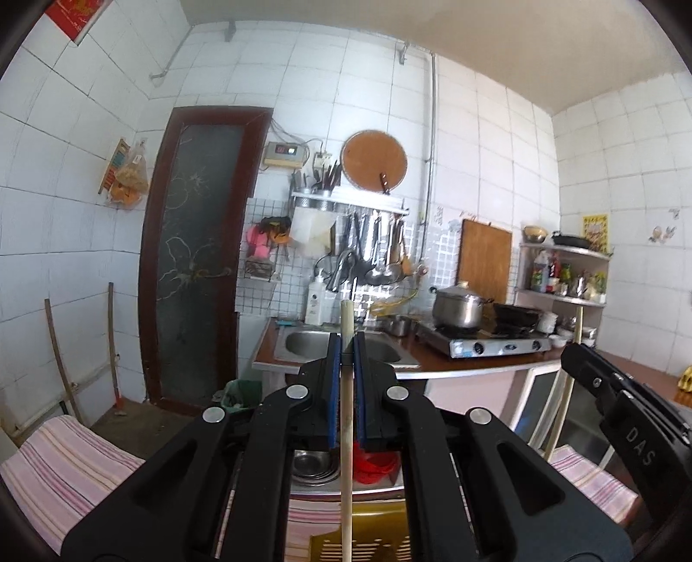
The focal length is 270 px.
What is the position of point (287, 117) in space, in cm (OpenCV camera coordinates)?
(-32.3, -87.1, 126.4)

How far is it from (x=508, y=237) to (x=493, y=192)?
31.3 cm

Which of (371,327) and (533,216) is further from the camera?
(533,216)

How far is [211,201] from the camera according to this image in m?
1.252

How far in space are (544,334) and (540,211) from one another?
92.4cm

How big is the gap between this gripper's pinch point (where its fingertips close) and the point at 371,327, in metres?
1.239

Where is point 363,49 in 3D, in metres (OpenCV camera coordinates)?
(0.115, -1.497, 1.293)

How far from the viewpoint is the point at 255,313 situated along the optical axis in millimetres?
1319

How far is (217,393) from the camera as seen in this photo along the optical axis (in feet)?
3.650

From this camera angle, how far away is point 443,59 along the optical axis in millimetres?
1395

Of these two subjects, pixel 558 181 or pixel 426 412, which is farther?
pixel 558 181

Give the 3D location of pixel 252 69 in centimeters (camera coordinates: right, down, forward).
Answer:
(-56.7, -125.1, 119.4)

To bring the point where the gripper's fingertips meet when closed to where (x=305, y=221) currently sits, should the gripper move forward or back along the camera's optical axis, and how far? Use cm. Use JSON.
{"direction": "forward", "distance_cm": 103.7}

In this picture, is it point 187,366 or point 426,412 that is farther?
point 187,366

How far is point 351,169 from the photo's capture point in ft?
4.355

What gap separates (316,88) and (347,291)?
3.879 ft

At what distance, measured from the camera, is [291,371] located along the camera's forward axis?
778mm

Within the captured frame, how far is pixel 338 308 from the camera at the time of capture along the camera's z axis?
132.8cm

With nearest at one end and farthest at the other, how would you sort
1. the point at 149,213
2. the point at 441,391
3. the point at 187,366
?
the point at 441,391 < the point at 149,213 < the point at 187,366

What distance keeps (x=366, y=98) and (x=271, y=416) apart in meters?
1.668

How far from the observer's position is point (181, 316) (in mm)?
1275

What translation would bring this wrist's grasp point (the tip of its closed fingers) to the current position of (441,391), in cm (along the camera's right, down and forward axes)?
(36.6, 41.0, 78.1)

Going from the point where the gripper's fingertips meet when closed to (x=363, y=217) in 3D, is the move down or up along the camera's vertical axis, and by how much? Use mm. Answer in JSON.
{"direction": "up", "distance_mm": 325}

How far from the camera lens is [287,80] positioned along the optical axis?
124.0 centimetres

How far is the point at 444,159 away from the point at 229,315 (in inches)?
59.93

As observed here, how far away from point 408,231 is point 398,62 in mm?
1180

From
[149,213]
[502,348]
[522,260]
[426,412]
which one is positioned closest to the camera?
[426,412]
